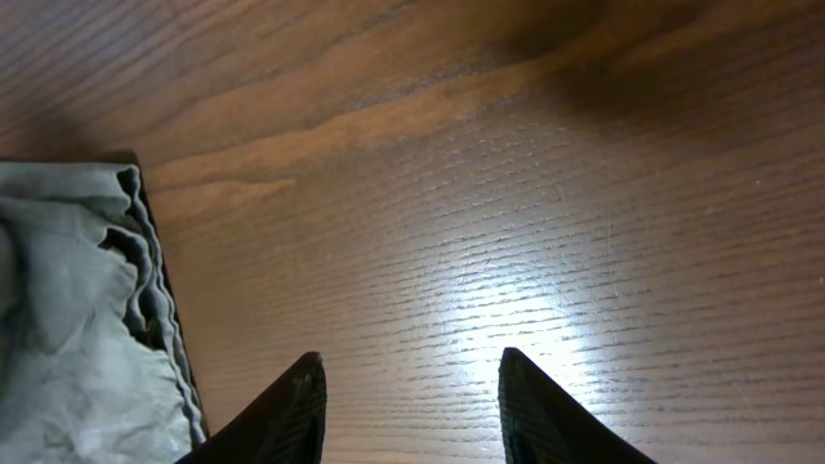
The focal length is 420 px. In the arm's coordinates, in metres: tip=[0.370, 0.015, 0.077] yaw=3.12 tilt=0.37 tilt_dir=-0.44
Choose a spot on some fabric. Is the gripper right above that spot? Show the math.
Fabric: at (98, 398)
Going straight down, the gripper lands at: (479, 259)
Error right in the image ≈ -0.260 m
Error up in the image ≈ -0.136 m
Image right, in the arm's axes = (cos(yaw), sin(yaw)) = (cos(3.12), sin(3.12)) = (-1.000, 0.022)
Image up, in the arm's axes = (-sin(yaw), cos(yaw)) = (-0.022, -1.000)
Move = error right × image right + error up × image up = -0.260 × (-1.000, 0.022) + (-0.136) × (-0.022, -1.000) = (0.263, 0.130) m
New position = tip + move = (0.370, 0.015) + (0.263, 0.130) = (0.633, 0.145) m
Distance to move = √(0.263² + 0.130²) = 0.293 m
Lined up (within 0.02 m)? 0.293 ≥ 0.02, so no
